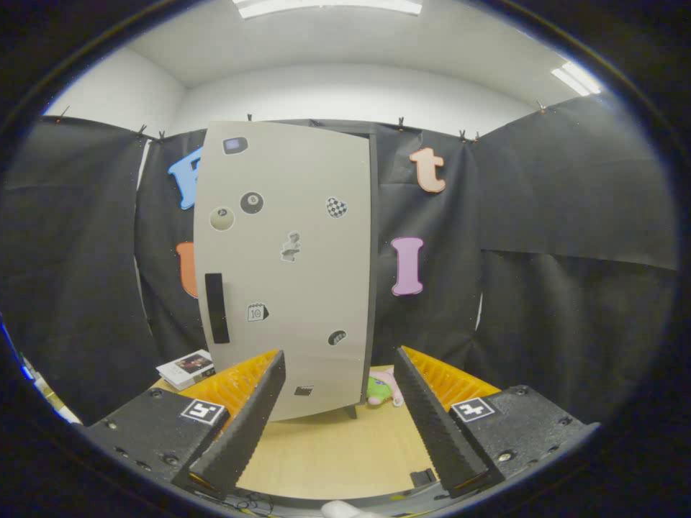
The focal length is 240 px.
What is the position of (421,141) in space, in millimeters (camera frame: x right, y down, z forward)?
(441, -774, 1146)

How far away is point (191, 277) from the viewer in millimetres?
950

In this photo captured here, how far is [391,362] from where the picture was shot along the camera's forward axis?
1.188 meters

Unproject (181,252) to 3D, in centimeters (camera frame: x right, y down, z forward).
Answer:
(-79.6, -4.8, 95.4)

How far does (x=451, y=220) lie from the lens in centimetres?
118.5

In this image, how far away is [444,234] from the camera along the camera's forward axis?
117.9cm

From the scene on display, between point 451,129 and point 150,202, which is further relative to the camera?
point 451,129

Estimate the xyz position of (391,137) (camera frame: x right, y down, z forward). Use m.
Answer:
(0.264, -0.787, 1.145)

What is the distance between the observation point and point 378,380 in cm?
76.5

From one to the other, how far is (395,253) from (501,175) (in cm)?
78.9

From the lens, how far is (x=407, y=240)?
1159 mm

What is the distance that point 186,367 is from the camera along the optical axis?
650 millimetres

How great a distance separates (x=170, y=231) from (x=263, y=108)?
1.000 meters

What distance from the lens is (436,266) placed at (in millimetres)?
1186

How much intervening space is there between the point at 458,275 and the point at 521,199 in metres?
0.590

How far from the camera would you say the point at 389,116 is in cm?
116.0

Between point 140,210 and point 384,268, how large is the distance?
139.0cm

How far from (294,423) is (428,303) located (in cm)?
92.3

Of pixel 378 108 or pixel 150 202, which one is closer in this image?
pixel 150 202

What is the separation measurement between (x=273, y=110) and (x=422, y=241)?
1.247 meters
